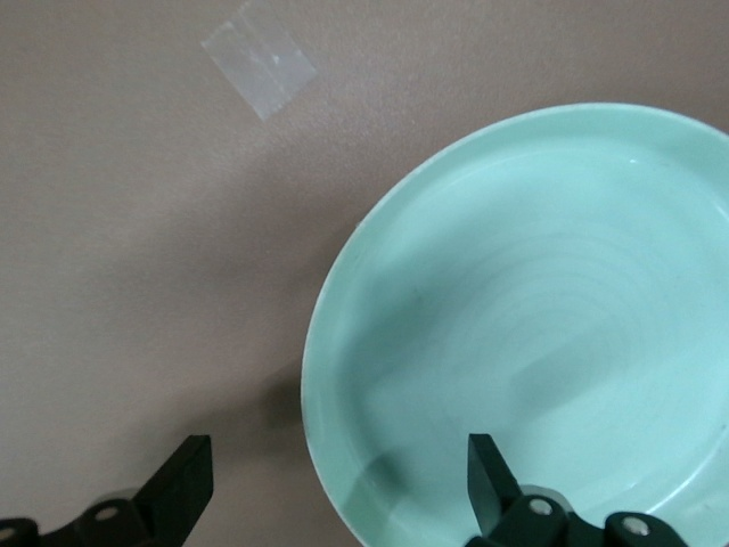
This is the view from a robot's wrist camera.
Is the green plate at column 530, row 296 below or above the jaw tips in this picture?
above

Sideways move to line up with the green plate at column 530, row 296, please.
0.067 m right

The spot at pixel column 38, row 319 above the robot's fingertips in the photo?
yes

